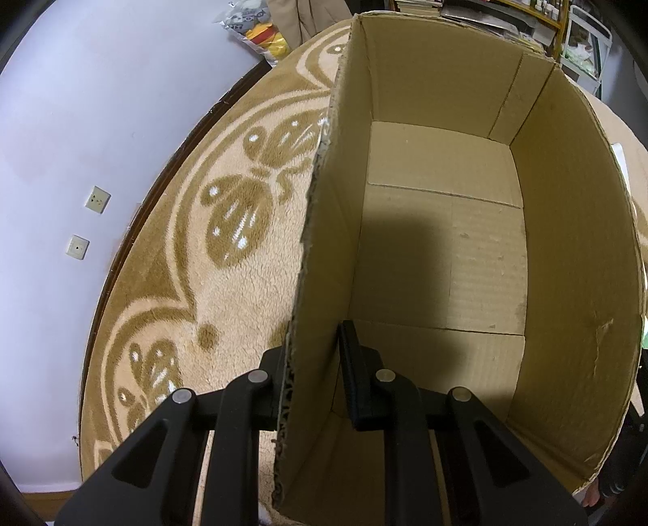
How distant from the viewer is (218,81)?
2.605 ft

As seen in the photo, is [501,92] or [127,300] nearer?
[501,92]

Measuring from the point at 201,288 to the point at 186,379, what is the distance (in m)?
0.088

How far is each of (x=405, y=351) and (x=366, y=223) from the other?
0.091 meters

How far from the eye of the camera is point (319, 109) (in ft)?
0.775

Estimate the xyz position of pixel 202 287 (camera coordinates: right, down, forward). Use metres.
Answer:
(-0.108, 0.021, 0.211)

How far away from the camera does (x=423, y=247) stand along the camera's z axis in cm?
16.1

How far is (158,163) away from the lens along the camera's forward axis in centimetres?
79.6

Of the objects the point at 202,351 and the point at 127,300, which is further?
the point at 127,300

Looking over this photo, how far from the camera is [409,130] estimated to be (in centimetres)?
18.1

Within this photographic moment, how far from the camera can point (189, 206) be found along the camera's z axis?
0.810ft

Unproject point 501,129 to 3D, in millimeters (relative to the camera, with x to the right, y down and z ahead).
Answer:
(153, -114, 146)

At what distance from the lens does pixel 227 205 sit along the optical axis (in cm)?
22.9

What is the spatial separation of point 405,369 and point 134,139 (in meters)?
1.047

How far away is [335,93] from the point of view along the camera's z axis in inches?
2.94

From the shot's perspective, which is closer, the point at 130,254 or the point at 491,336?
the point at 491,336

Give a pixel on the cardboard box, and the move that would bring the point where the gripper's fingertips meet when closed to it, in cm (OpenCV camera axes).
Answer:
[445,251], offset (8.6, -4.4, 2.6)

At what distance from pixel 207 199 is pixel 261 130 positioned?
99 millimetres
